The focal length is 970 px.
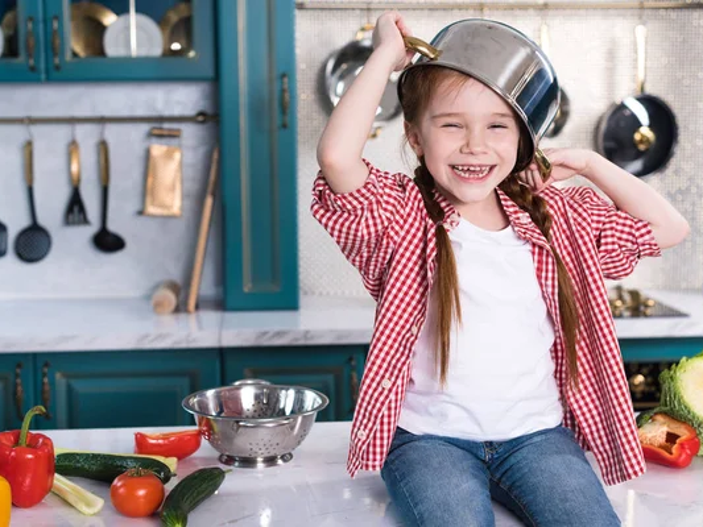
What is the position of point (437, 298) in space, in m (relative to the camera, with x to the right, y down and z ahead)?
(0.14, 0.06, 1.60)

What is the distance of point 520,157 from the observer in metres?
1.61

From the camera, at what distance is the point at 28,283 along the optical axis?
11.0 feet

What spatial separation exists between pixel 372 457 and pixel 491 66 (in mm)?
627

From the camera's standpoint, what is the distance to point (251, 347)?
278 cm

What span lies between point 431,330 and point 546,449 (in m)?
0.27

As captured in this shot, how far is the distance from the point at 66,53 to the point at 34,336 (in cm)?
86

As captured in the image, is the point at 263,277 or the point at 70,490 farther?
the point at 263,277

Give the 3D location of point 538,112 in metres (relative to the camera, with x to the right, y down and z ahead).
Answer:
(0.29, -0.24, 1.52)

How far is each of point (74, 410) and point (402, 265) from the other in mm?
1555

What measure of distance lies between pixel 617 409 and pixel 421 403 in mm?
321

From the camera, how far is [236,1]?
288cm

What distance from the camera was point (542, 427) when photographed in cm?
160

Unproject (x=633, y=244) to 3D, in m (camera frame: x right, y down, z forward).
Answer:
(0.49, -0.03, 1.70)

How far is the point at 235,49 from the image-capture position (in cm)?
290

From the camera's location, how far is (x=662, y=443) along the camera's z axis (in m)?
1.65

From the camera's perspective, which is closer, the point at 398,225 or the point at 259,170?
the point at 398,225

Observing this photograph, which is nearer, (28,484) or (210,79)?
(28,484)

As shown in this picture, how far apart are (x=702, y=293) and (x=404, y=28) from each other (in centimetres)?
218

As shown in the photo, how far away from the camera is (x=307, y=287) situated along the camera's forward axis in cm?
335

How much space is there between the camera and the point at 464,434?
157 centimetres
